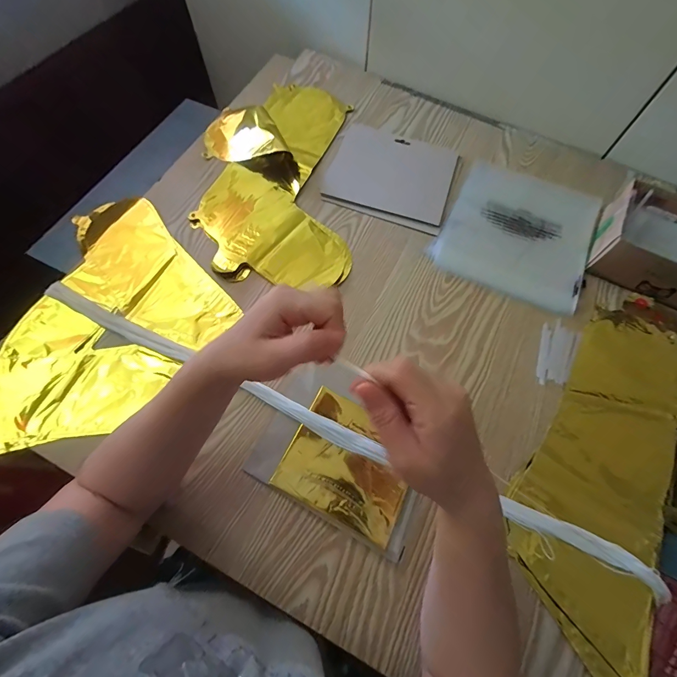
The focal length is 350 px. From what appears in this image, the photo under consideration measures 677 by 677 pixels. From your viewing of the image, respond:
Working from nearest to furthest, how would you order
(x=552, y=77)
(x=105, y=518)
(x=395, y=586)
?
1. (x=105, y=518)
2. (x=395, y=586)
3. (x=552, y=77)

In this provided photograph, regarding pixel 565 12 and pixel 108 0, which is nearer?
pixel 565 12

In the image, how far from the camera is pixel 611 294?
496 millimetres

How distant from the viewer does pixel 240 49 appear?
86.7cm

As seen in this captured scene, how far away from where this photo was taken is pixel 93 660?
7.70 inches

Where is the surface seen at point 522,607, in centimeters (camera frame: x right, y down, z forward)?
(18.7, 27.4, 35.4)

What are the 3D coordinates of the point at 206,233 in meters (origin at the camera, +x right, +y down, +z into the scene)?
(-0.196, -0.157, 0.520)

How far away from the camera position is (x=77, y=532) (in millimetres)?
267

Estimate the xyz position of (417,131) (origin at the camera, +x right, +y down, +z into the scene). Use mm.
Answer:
(141, -370, 623)

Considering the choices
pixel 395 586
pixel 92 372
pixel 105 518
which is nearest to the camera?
pixel 105 518

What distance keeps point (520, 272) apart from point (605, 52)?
1.260ft

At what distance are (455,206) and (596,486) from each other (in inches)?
16.44

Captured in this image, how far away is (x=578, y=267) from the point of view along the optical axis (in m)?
0.51

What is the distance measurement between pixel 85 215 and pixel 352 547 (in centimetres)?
61.0

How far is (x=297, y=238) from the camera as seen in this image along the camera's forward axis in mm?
519

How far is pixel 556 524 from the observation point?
37.7 cm

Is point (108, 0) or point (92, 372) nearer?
point (92, 372)

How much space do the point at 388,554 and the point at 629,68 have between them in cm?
78.4

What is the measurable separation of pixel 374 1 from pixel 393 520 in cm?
79.2

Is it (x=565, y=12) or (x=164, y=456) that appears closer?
(x=164, y=456)

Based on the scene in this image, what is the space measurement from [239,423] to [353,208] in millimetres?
361

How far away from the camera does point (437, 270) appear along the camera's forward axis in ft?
1.67

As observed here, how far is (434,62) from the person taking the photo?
620 millimetres
